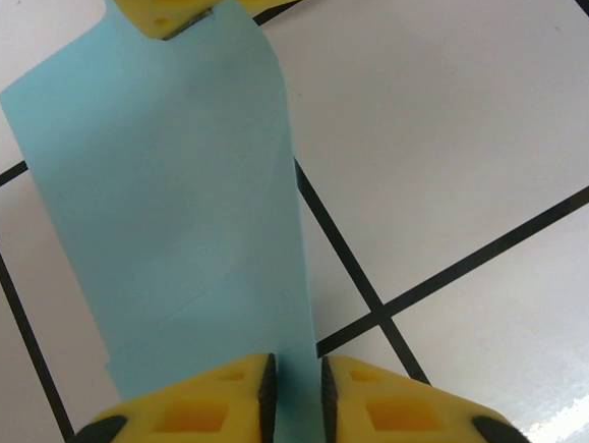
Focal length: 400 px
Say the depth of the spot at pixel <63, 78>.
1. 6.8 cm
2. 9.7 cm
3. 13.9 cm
3
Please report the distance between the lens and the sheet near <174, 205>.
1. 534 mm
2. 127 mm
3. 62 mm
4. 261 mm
2
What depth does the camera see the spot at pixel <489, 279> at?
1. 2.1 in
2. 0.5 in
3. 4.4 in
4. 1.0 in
3
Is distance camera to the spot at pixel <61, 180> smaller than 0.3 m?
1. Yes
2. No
1
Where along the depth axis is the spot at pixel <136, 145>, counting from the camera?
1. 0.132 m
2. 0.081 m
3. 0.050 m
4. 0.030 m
1
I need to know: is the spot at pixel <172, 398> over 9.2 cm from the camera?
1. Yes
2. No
2
